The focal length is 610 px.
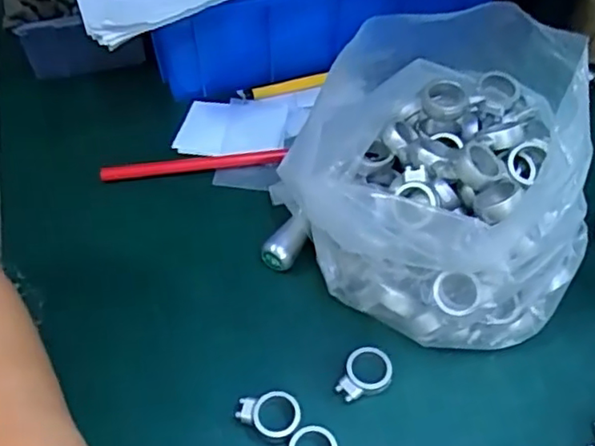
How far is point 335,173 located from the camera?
1.150 ft

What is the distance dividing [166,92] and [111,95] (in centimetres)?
4.6

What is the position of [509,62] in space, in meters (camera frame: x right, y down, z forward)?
(0.126, -0.095, 0.364)

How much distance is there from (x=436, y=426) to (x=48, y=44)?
0.40 m

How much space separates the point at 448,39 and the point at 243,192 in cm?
16.7

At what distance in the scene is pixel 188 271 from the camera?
393mm

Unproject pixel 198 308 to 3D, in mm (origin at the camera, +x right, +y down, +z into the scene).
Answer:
(-62, 53, 375)

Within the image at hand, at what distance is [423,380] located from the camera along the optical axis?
1.125 feet

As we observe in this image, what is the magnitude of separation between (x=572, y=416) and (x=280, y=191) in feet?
0.72

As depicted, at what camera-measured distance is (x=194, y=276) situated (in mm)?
390

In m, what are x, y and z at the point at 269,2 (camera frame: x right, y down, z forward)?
(-0.020, -0.155, 0.432)

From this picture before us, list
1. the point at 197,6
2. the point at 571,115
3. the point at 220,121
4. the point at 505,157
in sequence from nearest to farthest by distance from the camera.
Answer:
the point at 571,115, the point at 505,157, the point at 197,6, the point at 220,121

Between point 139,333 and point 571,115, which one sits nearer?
point 571,115

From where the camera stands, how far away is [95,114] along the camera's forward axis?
19.01 inches

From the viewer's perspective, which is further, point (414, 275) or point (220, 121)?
point (220, 121)

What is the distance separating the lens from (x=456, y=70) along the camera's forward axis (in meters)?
0.37

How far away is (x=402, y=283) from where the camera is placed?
0.33 m

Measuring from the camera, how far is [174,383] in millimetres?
346

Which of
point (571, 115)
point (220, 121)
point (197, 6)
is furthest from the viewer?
point (220, 121)

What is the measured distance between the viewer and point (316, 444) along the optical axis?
30.9 cm

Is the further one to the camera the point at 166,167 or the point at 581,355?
the point at 166,167

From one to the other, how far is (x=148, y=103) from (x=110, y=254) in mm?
143

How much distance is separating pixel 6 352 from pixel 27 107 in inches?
10.81
